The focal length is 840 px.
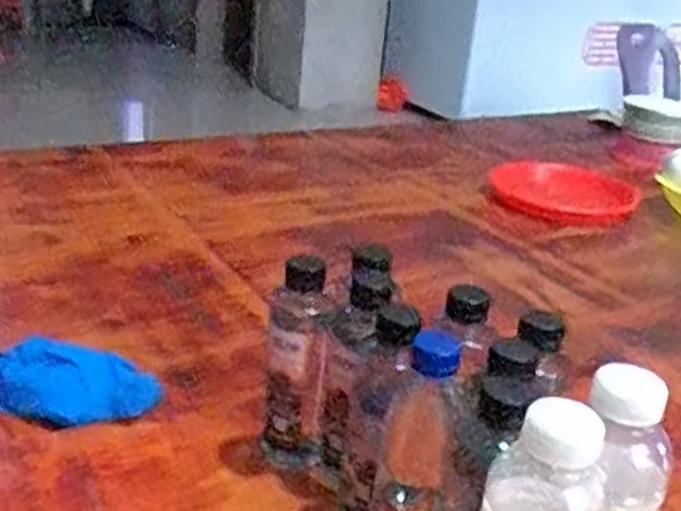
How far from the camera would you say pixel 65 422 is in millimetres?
730

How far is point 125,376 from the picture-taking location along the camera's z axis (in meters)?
0.780

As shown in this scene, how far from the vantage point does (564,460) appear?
0.437 meters

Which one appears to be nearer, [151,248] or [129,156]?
[151,248]

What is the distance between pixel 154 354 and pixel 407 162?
78.6cm

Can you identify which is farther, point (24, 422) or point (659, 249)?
point (659, 249)

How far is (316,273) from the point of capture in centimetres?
64.7

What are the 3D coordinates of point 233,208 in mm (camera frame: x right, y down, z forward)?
(-170, -75, 1322)

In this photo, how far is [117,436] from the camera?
0.714 m

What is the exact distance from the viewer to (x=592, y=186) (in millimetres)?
1516

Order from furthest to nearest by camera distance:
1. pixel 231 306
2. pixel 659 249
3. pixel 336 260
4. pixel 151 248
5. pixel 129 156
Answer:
pixel 129 156 → pixel 659 249 → pixel 151 248 → pixel 231 306 → pixel 336 260

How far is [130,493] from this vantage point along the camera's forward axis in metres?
0.641

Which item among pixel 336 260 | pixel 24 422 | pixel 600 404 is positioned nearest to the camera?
pixel 600 404

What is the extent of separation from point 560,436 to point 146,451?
1.262 feet

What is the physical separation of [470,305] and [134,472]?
0.299 meters

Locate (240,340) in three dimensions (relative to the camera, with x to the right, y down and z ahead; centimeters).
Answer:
(-11.1, 9.5, 93.0)

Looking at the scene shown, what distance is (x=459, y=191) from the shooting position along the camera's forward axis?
1.539m

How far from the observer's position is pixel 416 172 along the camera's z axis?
1529 mm

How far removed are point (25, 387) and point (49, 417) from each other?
0.129 ft

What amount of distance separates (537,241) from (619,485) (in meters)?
0.828

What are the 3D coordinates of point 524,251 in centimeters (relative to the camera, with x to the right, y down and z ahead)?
(27.2, -0.6, 125.1)

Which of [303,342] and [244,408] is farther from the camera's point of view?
[244,408]

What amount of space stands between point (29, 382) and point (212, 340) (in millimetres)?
228
